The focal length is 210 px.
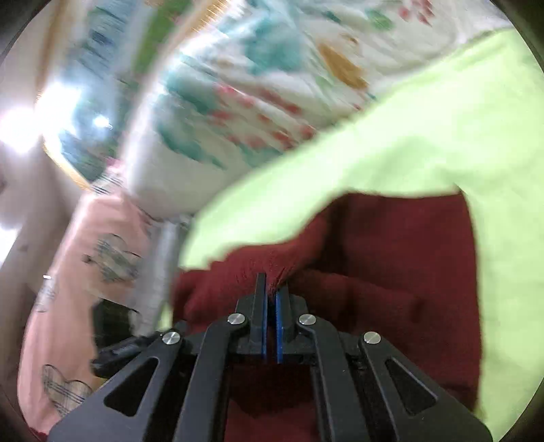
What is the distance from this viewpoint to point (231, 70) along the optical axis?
0.349 metres

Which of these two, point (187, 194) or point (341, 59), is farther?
point (187, 194)

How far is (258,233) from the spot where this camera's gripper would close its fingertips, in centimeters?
27.2

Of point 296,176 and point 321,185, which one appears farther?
point 296,176

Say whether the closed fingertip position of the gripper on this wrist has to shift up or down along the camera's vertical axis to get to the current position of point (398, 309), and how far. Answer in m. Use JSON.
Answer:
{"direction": "down", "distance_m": 0.019}

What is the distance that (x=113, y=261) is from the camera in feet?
2.094

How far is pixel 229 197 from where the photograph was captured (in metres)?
0.571

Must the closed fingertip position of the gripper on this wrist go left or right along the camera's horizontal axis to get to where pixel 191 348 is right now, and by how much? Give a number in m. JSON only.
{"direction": "left", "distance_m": 0.030}

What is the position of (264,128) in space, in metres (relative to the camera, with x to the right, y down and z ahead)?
(-0.010, -0.215, 0.435)

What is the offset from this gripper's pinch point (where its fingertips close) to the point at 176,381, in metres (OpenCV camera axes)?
(-0.032, 0.016, -0.079)

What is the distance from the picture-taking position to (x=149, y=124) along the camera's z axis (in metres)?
0.479

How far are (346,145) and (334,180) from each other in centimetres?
7.6

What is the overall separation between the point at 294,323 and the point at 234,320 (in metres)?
0.024

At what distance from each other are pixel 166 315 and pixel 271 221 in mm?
454

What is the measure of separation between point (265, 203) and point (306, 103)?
8.93 inches

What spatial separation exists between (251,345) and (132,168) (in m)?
0.799

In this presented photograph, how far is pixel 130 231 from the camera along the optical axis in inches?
29.20

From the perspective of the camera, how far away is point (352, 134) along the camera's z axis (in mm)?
327

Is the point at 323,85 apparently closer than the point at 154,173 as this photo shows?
Yes

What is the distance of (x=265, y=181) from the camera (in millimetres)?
474

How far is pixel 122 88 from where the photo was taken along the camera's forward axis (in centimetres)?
59.5

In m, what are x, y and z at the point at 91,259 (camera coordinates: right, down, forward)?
(-0.651, 0.127, 0.554)

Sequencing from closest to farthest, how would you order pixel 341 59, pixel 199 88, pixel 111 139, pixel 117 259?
1. pixel 341 59
2. pixel 199 88
3. pixel 117 259
4. pixel 111 139

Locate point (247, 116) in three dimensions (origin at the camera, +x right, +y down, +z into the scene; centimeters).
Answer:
(-4.7, -23.9, 41.5)

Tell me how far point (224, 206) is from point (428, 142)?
497 millimetres

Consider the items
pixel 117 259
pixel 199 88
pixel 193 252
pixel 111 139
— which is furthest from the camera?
pixel 111 139

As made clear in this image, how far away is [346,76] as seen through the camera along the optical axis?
317 mm
